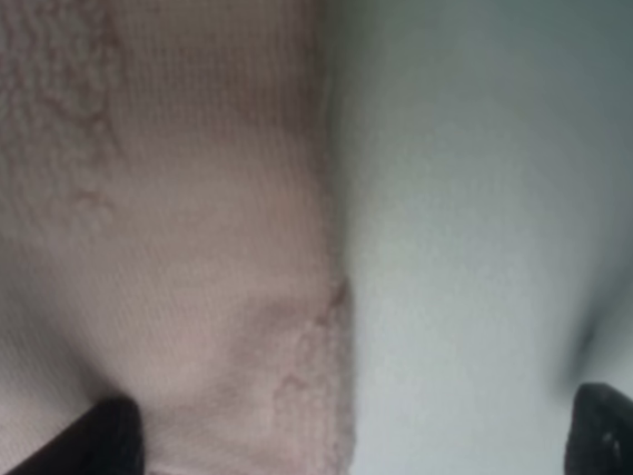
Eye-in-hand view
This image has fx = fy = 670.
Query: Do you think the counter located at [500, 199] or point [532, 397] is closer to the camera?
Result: The counter located at [500, 199].
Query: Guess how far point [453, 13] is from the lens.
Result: 9.2 centimetres.
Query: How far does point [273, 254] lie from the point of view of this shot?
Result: 10.9 centimetres.
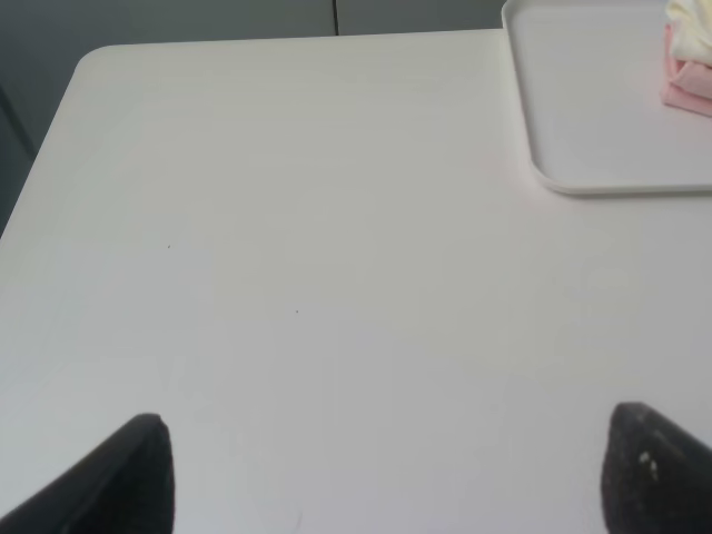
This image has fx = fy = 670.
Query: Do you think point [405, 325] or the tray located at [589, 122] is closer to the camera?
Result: Point [405, 325].
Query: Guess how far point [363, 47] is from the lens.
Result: 61.8 centimetres.
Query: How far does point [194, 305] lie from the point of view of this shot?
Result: 43.8 centimetres.
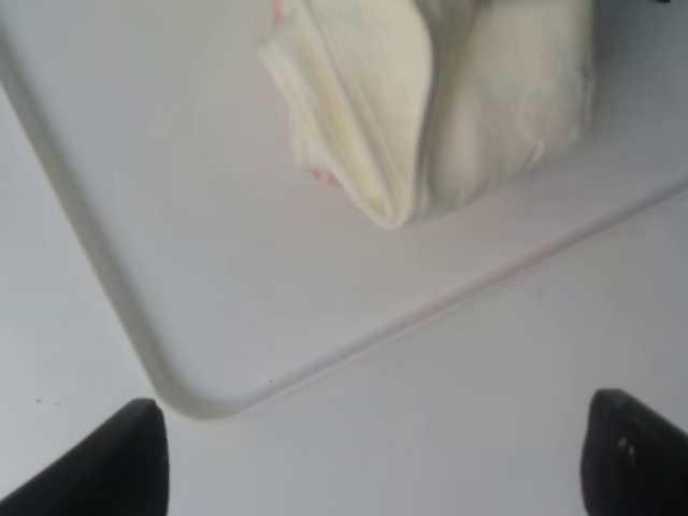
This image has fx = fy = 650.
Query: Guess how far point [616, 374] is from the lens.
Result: 37.1 centimetres.
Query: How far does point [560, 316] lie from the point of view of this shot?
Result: 36.6 centimetres.
